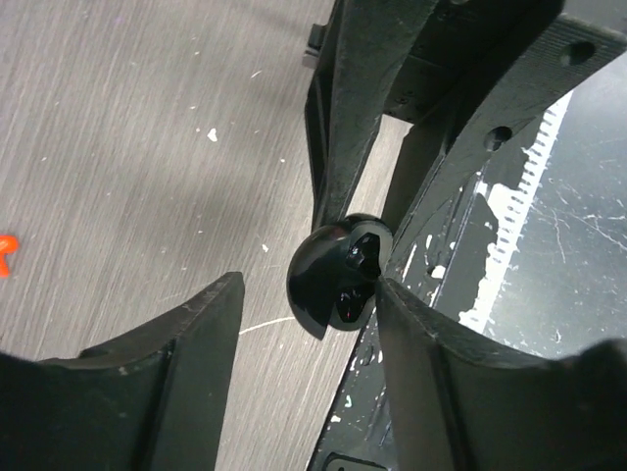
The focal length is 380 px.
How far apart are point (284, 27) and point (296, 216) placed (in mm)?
164

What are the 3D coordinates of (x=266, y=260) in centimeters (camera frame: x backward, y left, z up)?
(-34.5, 4.2, -2.1)

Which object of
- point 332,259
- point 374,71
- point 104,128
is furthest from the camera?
point 104,128

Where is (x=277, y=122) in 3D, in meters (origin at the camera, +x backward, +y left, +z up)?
(-0.337, 0.032, 0.101)

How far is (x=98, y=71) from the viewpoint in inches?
11.85

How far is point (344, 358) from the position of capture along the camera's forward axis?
0.371 m

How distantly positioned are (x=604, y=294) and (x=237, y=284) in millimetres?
472

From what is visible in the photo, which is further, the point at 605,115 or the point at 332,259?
the point at 605,115

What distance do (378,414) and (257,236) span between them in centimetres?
21.6

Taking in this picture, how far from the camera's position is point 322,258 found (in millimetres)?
138

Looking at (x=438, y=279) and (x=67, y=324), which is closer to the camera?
(x=67, y=324)

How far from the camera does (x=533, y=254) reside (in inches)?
16.07

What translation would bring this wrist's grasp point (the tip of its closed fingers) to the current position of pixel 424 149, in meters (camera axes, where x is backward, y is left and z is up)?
(-0.002, -0.046, 0.051)

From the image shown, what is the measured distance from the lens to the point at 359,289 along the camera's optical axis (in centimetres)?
15.5

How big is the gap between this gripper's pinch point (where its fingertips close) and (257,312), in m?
0.210

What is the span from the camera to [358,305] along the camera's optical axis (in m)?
0.157

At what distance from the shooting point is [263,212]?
34.1 centimetres

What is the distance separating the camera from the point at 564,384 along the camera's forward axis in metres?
0.044

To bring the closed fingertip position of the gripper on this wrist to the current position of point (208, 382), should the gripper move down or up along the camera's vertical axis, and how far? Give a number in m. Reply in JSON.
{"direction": "down", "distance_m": 0.021}

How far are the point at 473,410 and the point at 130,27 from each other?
355mm

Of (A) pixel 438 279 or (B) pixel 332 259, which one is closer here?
(B) pixel 332 259

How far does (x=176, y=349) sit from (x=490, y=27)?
122 mm

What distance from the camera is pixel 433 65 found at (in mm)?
137

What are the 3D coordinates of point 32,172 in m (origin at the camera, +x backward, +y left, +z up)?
(-0.297, 0.219, 0.051)

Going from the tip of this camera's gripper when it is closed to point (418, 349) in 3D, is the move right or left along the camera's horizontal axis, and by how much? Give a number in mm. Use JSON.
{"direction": "right", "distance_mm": 27}

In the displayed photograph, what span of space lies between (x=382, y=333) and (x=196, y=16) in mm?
306

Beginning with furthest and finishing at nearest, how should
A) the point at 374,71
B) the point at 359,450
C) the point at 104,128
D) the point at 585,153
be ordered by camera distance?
the point at 585,153 → the point at 359,450 → the point at 104,128 → the point at 374,71
